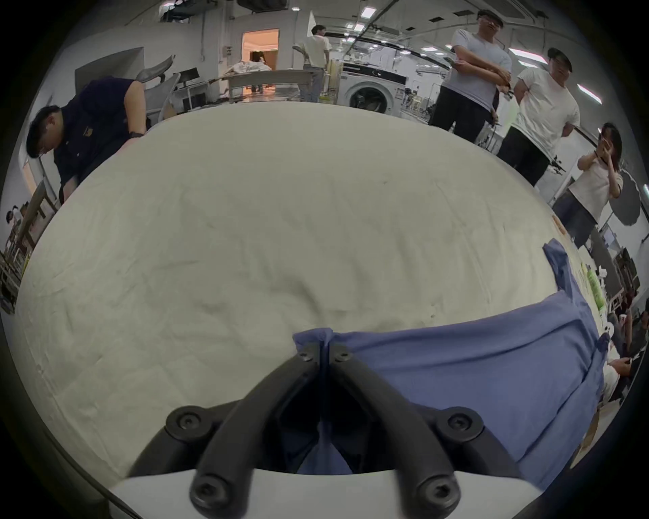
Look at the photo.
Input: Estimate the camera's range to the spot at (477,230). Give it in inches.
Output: I'd estimate 7.7 inches.
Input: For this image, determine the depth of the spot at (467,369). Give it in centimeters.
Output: 10.0 centimeters or so.
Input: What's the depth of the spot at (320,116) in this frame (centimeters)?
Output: 41.0 centimeters.
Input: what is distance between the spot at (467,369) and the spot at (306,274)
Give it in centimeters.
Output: Around 14.2 centimeters, point to point.
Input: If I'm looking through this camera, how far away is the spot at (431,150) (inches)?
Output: 14.2 inches.
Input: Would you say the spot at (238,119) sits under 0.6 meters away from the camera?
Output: Yes.
